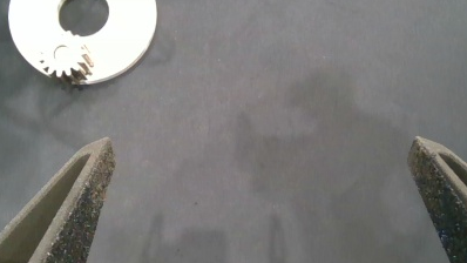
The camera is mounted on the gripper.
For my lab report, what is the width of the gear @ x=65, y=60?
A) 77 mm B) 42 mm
B
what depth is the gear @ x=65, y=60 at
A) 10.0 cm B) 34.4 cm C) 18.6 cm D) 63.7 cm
B
